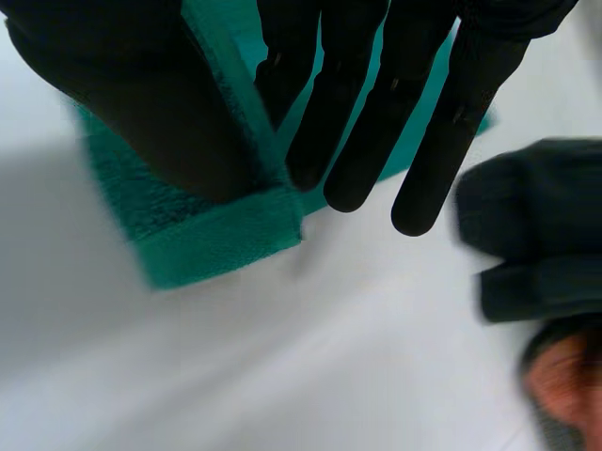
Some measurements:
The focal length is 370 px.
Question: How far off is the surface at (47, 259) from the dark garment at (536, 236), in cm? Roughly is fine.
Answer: About 27 centimetres apart.

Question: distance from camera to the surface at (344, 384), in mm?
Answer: That's 199 millimetres.

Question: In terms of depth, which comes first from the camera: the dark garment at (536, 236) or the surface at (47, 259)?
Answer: Going with the surface at (47, 259).

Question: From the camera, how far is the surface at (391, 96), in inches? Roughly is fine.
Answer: It's roughly 5 inches from the lens.

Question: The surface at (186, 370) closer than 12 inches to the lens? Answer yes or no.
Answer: yes

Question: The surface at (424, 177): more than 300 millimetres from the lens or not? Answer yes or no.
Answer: no

